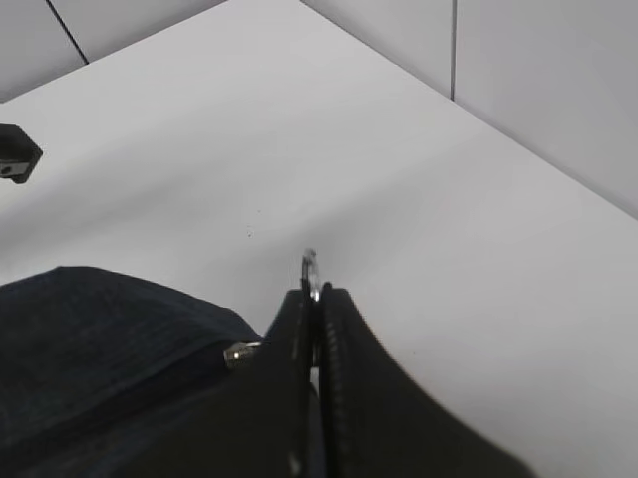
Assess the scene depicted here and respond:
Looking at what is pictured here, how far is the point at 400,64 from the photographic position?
0.56 metres

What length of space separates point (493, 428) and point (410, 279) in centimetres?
11.8

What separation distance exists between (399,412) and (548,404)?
0.27 metres

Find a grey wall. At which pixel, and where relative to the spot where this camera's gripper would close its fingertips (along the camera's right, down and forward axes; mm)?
(538, 81), offset (176, -138, 276)

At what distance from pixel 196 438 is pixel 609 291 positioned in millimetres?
346

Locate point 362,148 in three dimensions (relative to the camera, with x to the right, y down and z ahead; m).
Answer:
(0.040, -0.070, 0.477)

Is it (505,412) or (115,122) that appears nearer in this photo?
(505,412)

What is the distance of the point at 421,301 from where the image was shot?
0.36m

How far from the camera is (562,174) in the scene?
0.42 meters

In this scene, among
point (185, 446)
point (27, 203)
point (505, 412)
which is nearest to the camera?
point (185, 446)

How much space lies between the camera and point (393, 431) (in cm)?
6.5

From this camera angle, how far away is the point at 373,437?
63mm

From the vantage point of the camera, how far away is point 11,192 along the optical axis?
0.55 metres

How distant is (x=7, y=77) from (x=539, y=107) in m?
0.67

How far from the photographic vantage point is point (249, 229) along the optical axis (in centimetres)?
44.1

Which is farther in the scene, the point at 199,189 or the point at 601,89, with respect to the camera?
the point at 199,189

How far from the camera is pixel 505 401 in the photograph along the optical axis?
30.4 cm

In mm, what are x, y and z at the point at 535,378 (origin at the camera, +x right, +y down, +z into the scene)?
(134, 99, 309)
